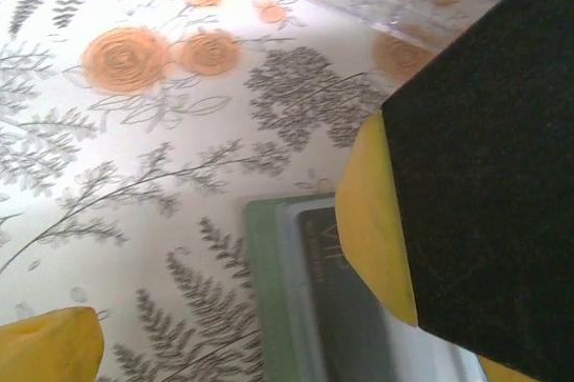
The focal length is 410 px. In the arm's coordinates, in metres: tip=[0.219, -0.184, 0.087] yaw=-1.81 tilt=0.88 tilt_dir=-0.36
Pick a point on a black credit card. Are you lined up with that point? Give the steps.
Black credit card: at (354, 341)
Spot straight below the gripper: (278, 336)
Gap right in the image ≈ 0.029 m
Gap up in the image ≈ -0.002 m
Image right, in the arm's axes = (cos(yaw), sin(yaw)) = (cos(-1.81), sin(-1.81)) = (-0.237, -0.972)
Image up, in the arm's axes = (-sin(yaw), cos(yaw)) = (0.972, -0.237)
Move = gap right × image right + gap up × image up = 0.029 × (-0.237, -0.972) + (-0.002) × (0.972, -0.237) = (-0.009, -0.028) m
Goal = tip + move = (0.219, -0.184) + (-0.009, -0.028) = (0.210, -0.212) m
Length of the move = √((-0.009)² + (-0.028)²) = 0.029 m
Lined up (within 0.02 m)? 0.029 ≥ 0.02, so no
